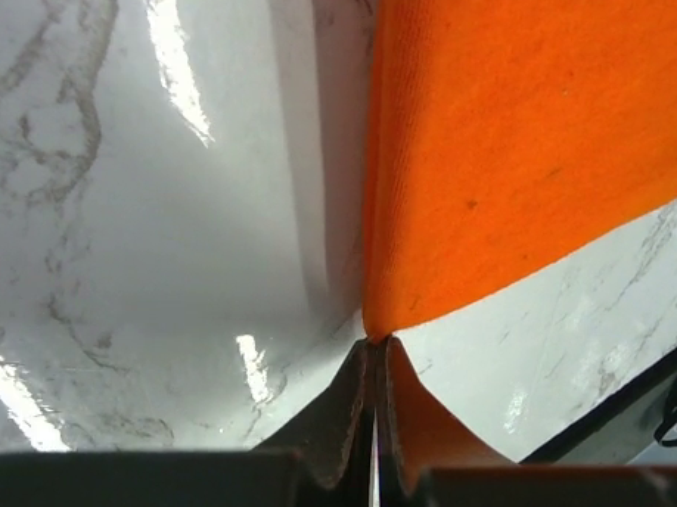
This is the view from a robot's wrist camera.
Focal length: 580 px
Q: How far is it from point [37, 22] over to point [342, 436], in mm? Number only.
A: 69
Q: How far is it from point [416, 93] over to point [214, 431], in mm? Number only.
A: 92
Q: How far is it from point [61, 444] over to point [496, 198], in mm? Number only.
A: 112
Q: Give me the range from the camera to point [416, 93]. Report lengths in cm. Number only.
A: 11.1
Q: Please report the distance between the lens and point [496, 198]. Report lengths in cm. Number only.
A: 14.4
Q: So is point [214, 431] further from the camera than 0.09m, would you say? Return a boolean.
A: true
